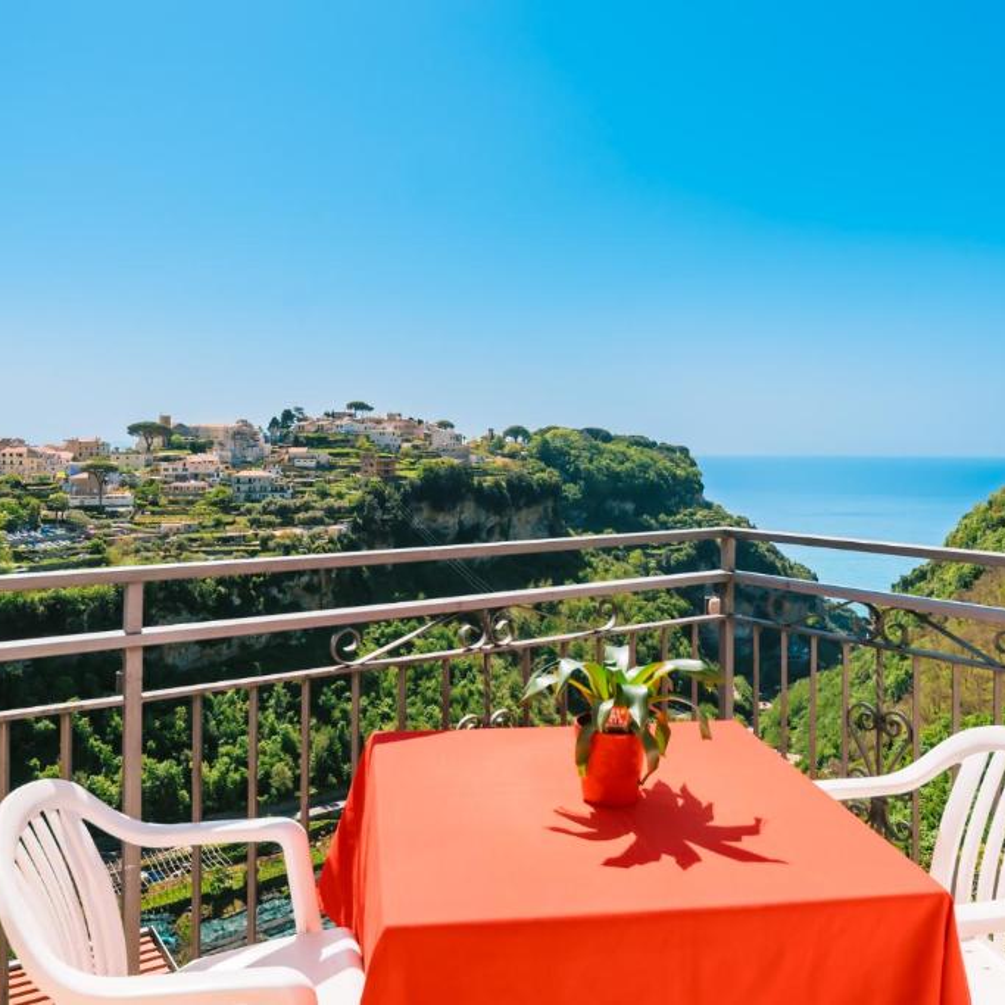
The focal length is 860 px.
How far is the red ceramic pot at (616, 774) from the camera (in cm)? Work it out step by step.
Edges: (613, 732), (613, 808)
Actual size ≈ 12.1 cm
Size in pixels = 808 - 732 = 76 px
Distance = focal length · actual size / size in pixels = 860 · 12.1 / 76 = 136.9 cm
